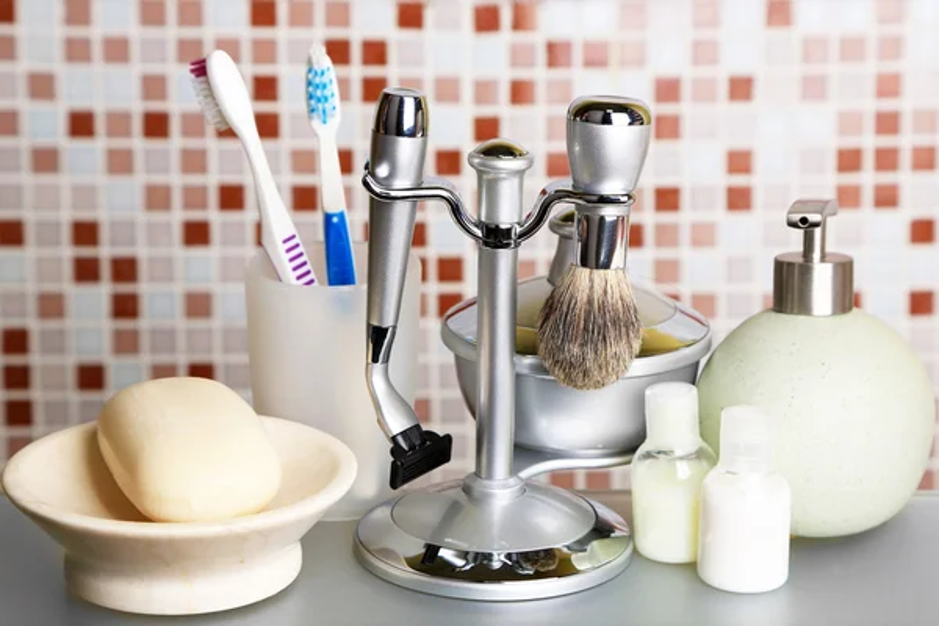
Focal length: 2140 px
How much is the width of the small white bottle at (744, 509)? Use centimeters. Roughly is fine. 3 cm
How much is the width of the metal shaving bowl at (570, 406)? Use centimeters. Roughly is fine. 10 cm
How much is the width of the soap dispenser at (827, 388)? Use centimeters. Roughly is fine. 9 cm
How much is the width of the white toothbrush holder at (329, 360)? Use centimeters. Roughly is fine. 7 cm
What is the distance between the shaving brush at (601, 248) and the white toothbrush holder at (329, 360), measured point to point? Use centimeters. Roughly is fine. 14 cm
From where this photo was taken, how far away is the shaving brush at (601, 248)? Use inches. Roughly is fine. 31 in
